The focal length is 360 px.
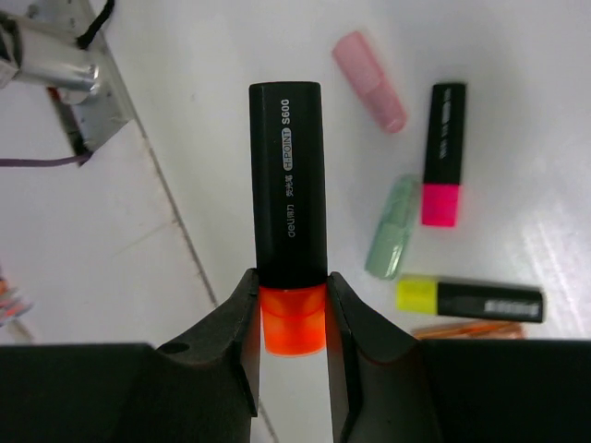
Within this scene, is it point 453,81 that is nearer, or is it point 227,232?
point 453,81

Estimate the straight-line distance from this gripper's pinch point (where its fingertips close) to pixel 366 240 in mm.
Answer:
176

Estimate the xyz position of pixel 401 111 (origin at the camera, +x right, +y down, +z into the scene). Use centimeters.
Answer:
(7.6, -8.9, 27.9)

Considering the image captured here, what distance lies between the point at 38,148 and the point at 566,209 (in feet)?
2.031

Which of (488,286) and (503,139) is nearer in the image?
(503,139)

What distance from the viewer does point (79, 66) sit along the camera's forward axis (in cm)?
40.2

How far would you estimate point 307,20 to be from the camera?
11.98 inches

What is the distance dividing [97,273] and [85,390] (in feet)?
1.756

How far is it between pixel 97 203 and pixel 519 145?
0.471 m

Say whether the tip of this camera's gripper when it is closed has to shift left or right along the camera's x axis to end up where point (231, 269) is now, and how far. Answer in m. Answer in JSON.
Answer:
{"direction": "left", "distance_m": 0.073}

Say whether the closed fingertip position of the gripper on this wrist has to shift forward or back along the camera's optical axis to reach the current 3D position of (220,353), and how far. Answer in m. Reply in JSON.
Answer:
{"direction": "back", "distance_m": 0.080}

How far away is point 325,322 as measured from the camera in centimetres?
13.3

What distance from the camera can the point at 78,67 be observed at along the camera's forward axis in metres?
0.401

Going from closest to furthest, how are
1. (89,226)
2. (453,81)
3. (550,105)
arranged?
1. (550,105)
2. (453,81)
3. (89,226)

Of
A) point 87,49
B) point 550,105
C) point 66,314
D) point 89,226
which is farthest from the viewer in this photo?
point 66,314

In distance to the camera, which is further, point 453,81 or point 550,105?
point 453,81

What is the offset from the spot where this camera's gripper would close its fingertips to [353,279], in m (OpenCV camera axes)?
(0.049, 0.026, 0.178)

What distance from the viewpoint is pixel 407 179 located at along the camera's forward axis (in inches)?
11.34

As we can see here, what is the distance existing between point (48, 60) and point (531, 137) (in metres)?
0.457

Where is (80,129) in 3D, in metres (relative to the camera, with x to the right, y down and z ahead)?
(-0.275, -0.120, 0.447)

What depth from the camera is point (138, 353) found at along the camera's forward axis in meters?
0.037

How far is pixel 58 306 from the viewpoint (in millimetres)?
555

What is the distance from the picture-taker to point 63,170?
1.605ft

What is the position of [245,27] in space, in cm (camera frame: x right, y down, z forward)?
(-5.2, -18.3, 33.2)

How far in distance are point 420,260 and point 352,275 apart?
6.2cm

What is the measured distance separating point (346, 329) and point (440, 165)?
0.211 metres

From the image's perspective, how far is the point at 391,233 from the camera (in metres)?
0.292
